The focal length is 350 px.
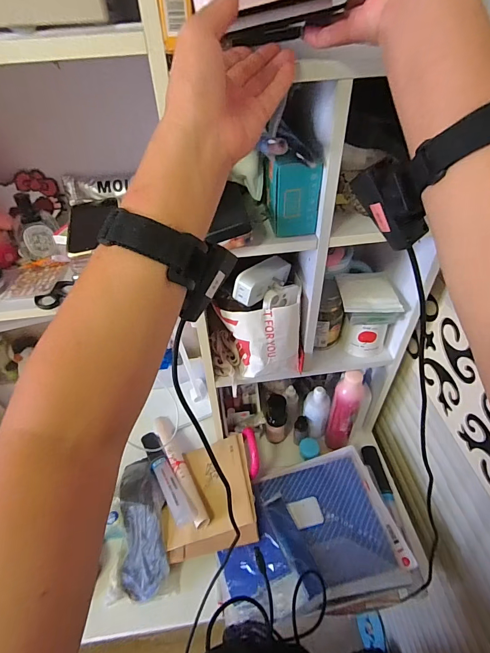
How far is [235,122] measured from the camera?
262mm

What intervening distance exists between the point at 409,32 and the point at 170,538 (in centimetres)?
79.4

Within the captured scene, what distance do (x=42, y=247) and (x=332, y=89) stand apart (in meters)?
0.47

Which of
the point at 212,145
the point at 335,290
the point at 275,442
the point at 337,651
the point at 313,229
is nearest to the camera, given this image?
the point at 212,145

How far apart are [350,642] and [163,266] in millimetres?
1389

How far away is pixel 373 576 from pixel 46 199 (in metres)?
0.85

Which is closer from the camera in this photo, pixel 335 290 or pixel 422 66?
pixel 422 66

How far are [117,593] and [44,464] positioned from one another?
0.64 meters

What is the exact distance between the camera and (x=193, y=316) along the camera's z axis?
305 millimetres

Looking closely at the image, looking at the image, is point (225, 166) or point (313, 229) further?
point (313, 229)

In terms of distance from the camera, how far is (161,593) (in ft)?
2.15

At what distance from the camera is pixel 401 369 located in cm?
77.8

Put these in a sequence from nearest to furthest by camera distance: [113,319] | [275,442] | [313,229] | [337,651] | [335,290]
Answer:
1. [113,319]
2. [313,229]
3. [335,290]
4. [275,442]
5. [337,651]

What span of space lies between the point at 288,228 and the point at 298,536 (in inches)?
22.16

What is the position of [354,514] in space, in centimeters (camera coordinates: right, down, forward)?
(21.0, 35.9, 67.3)

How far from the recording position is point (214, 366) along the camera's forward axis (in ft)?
2.18

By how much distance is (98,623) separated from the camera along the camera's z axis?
2.054 ft

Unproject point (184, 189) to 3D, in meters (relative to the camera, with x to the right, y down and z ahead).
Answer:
(-0.041, -0.094, 0.241)

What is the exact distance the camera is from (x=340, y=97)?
36.6cm

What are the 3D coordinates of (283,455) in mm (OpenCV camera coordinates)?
(93, 311, 847)

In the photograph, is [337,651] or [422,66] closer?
[422,66]

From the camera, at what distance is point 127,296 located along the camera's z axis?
0.23 metres

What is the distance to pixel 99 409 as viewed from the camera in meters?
0.22
